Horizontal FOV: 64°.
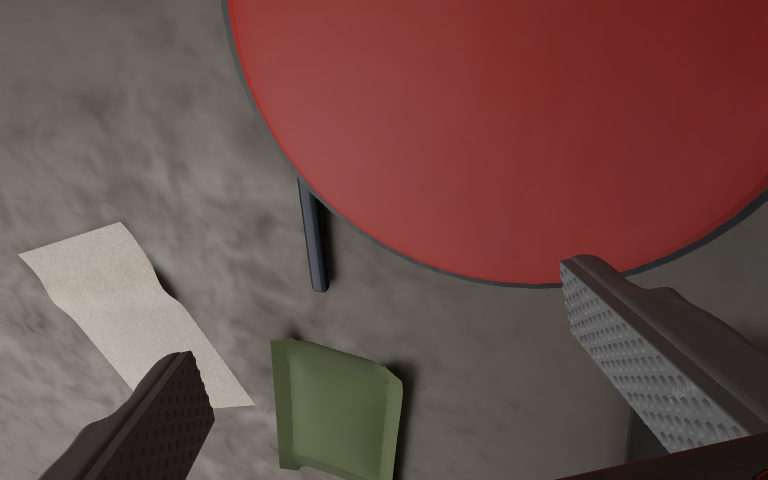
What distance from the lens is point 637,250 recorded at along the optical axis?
218 mm

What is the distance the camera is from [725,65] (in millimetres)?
174

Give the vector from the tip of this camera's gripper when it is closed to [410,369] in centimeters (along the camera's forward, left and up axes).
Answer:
(26.7, -2.0, -6.4)

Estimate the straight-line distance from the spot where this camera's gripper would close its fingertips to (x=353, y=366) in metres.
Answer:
0.289

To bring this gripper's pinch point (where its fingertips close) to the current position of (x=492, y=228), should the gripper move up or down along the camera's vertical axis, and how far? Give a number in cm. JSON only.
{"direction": "up", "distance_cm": 3.5}

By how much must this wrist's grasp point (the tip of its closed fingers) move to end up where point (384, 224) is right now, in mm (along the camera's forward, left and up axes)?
(64, -1, 37)

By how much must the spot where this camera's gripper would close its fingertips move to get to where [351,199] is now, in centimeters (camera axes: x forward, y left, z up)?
(6.2, 1.2, 4.7)

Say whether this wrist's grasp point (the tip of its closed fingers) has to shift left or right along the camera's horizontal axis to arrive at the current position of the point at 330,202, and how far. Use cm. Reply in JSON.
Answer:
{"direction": "left", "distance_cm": 2.2}

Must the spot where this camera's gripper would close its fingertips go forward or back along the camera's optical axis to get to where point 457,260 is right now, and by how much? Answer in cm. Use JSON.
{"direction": "forward", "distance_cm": 6.3}

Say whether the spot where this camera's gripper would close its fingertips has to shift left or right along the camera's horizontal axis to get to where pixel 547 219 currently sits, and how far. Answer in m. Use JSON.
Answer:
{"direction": "right", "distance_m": 0.059}

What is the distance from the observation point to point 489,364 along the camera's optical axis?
0.421m

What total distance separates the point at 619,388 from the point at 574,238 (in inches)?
3.29

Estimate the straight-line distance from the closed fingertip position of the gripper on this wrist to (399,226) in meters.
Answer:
0.071

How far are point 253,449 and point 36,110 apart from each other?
1.155 ft

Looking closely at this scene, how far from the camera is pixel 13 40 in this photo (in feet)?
1.307

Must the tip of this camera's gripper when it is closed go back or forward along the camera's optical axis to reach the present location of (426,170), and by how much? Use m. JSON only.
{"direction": "forward", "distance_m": 0.043}

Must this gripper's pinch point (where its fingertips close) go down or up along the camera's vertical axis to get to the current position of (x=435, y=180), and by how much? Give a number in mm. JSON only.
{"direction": "up", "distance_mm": 52}

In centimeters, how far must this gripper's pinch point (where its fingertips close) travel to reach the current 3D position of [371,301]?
24.2

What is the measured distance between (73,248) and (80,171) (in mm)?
85

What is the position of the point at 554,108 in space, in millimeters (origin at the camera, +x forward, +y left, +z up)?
(197, -55, 42)
